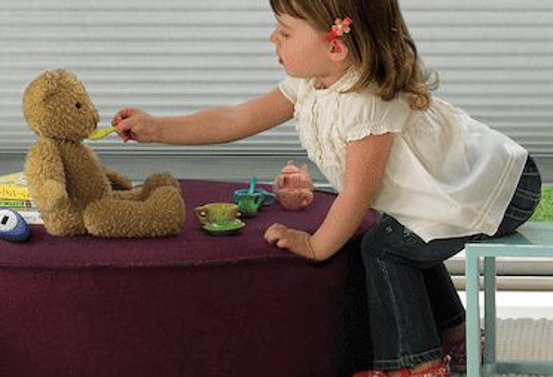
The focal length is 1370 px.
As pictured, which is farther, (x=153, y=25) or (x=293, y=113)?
(x=153, y=25)

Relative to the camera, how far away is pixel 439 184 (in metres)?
2.64

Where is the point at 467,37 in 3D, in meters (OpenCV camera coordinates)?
(0.49, -0.39, 3.51)

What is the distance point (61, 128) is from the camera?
2.60 meters

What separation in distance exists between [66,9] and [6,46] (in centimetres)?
19

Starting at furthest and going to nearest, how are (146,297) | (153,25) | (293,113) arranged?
(153,25) → (293,113) → (146,297)

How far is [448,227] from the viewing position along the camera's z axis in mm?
2635

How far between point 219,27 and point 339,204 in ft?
3.62

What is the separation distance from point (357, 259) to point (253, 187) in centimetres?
37

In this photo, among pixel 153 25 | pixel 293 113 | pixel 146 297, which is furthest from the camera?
pixel 153 25

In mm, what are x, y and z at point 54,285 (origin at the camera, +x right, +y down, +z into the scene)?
(-393, 172, 2411)

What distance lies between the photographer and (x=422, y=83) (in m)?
2.66

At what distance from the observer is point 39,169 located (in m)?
2.58

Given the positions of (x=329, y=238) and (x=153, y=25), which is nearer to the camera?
(x=329, y=238)

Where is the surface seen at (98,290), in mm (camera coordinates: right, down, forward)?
(-314, 180, 2411)

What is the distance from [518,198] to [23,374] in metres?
1.01

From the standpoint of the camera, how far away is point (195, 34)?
11.6 ft

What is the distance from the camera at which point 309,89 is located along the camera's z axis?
108 inches

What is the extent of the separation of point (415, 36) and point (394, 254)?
3.43 ft

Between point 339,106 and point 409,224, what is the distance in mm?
267

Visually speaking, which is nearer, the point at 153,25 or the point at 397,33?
the point at 397,33

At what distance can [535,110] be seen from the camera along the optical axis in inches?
139

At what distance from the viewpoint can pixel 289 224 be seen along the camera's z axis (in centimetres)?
277
